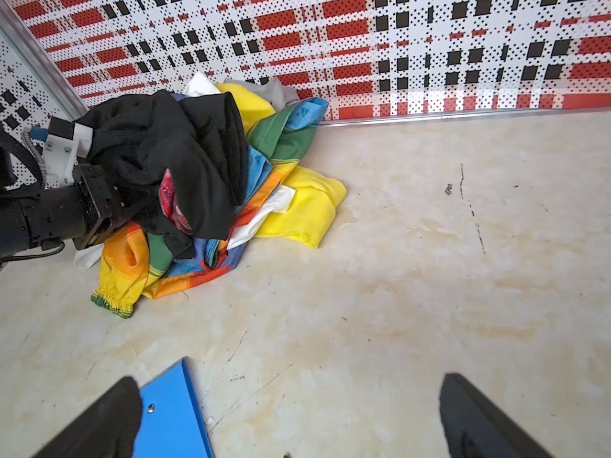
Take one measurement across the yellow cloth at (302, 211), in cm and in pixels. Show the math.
Real span ≈ 9.8 cm
Edges: (289, 238), (321, 174)
Span in the image = √((321 − 289)² + (238 − 174)²) = 72 px
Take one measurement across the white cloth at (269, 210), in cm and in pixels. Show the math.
Real span ≈ 11.0 cm
Edges: (232, 248), (292, 188)
Span in the image = √((292 − 232)² + (248 − 188)²) = 85 px
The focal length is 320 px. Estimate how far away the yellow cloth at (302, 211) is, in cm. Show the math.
Distance = focal length × real span / span in the image = 320 × 9.8 / 72 = 43.6 cm
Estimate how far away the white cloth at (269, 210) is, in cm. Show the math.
Distance = focal length × real span / span in the image = 320 × 11.0 / 85 = 41.4 cm
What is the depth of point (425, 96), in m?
0.573
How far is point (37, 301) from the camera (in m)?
0.499
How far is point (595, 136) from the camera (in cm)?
43.2
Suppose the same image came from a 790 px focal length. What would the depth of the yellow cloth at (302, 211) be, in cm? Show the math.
Distance = focal length × real span / span in the image = 790 × 9.8 / 72 = 107.5 cm
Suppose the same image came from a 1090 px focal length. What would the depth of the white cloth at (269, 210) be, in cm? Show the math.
Distance = focal length × real span / span in the image = 1090 × 11.0 / 85 = 141.1 cm
